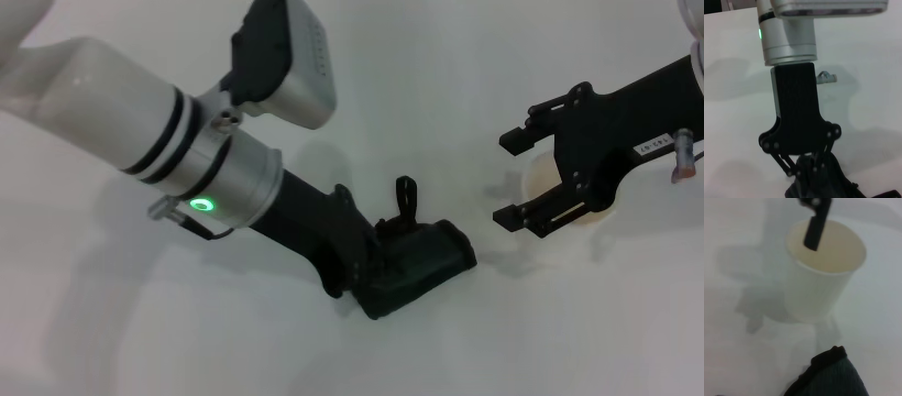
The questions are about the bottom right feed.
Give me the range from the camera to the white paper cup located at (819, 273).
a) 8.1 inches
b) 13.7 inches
a)
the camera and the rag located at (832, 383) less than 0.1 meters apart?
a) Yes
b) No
b)
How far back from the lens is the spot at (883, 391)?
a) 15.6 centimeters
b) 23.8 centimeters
b)
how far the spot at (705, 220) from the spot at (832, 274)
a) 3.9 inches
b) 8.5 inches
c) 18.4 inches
b)
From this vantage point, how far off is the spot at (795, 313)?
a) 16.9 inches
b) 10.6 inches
b)
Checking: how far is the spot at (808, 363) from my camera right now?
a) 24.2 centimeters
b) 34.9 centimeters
a)
